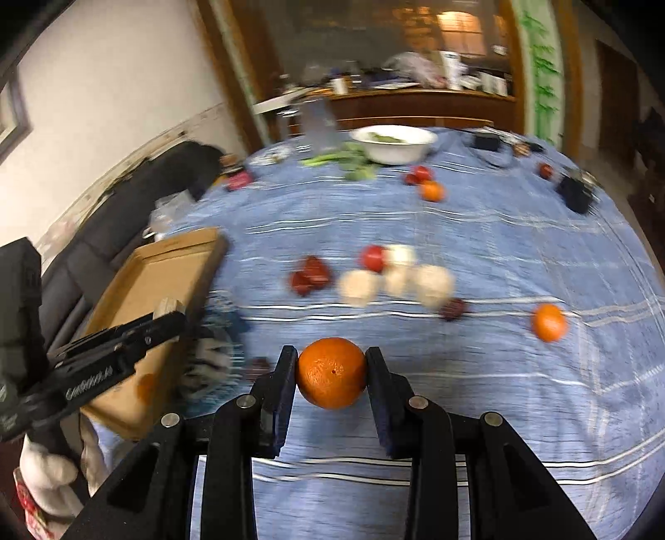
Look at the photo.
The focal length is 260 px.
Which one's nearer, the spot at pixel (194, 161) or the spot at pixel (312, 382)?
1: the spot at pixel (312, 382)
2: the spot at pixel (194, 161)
1

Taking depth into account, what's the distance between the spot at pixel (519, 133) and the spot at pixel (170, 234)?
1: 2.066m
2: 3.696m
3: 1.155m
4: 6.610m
3

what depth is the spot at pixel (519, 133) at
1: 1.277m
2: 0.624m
2

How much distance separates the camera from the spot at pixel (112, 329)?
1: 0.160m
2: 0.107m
1

